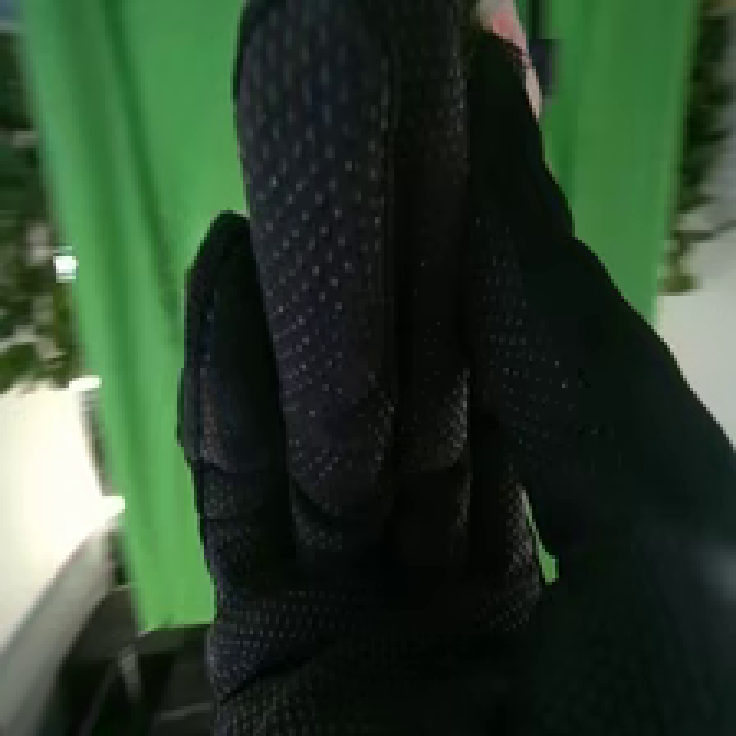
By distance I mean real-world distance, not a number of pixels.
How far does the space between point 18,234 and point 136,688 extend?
199.6 cm

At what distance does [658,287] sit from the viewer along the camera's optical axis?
117.2cm

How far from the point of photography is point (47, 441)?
9.174ft

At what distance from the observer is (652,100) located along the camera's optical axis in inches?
42.21

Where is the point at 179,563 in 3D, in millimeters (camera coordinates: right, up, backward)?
(-729, -421, -1396)

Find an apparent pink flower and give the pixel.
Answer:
[504,24]

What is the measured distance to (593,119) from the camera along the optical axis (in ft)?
3.624

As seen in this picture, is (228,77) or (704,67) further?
(704,67)

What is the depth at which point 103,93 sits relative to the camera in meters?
1.117

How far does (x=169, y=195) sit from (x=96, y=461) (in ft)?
9.389

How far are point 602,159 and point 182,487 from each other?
60.43 inches

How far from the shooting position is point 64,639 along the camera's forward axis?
2850 mm

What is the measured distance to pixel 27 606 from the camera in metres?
2.623

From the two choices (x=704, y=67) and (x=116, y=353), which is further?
(x=704, y=67)

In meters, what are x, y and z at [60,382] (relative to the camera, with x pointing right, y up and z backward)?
(-2.147, -0.066, -2.539)

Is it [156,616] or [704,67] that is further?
[704,67]

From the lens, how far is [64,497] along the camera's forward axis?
2931 mm

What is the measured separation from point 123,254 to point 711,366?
327.0 centimetres
